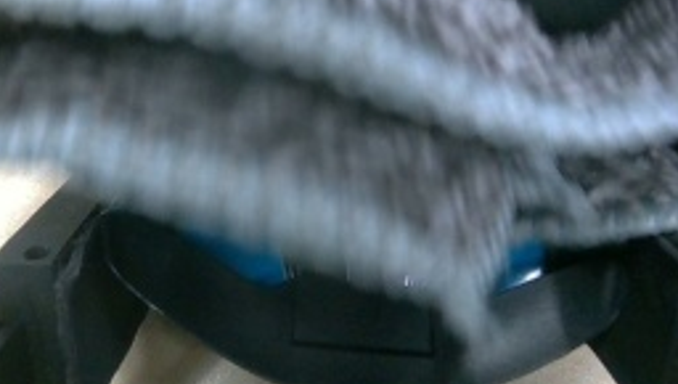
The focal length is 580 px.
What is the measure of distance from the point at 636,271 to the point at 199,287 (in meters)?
0.05

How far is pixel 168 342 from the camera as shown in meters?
0.10

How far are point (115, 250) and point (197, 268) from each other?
0.01 meters

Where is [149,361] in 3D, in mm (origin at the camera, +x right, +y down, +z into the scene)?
(-32, 28, 96)

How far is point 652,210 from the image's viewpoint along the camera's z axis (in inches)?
2.69

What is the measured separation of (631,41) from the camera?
65mm

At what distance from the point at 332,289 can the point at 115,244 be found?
26 mm

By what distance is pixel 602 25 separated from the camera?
0.07m

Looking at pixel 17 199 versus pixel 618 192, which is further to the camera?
pixel 17 199

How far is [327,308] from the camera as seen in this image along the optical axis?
0.211 feet

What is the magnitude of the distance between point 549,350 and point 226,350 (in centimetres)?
3.5

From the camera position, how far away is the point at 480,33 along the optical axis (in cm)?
5.7

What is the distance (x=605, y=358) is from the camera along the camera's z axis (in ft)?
0.26

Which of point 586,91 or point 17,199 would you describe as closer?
point 586,91

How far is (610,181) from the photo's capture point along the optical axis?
2.76 inches

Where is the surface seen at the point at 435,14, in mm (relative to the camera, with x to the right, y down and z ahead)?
(9, -17, 56)
